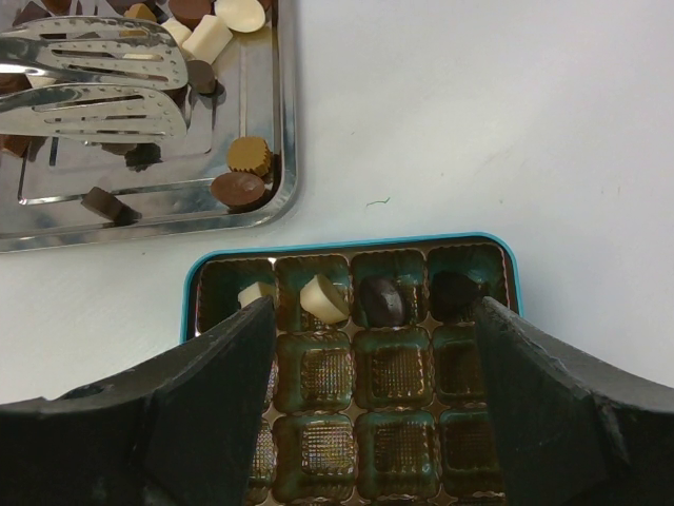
Question: What's the distance to the point at (x=562, y=52) from the camera position? Answer in a sentence.
Answer: The point at (x=562, y=52) sits about 12.9 inches away.

Question: What's the camera depth reading for the point at (x=255, y=363)? Tell me briefly.
Answer: Estimated at 4.9 inches.

Question: Is the point at (x=62, y=28) further back in the scene than the point at (x=171, y=391)?
Answer: Yes.

Question: depth from camera for the point at (x=458, y=80)
Tell me briefly.
Answer: 13.2 inches, roughly.

Question: please estimate depth for the point at (x=371, y=386)
Tell me briefly.
Answer: Roughly 10.8 inches.

